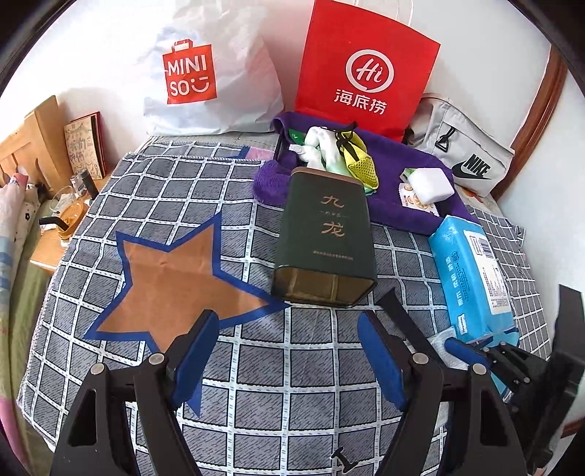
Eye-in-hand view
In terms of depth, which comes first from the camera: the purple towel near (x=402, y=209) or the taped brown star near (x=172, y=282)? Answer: the taped brown star
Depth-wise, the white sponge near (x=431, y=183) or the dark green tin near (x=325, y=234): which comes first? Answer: the dark green tin
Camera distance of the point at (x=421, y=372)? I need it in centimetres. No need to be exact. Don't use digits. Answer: six centimetres
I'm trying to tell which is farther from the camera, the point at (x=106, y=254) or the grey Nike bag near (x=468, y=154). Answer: the grey Nike bag near (x=468, y=154)
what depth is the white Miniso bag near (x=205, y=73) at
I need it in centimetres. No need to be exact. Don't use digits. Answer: twenty-one centimetres
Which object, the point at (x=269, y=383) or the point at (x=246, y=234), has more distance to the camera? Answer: the point at (x=246, y=234)
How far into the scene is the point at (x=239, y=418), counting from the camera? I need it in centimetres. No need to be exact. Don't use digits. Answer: fourteen centimetres
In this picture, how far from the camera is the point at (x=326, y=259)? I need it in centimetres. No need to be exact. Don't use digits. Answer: sixteen centimetres
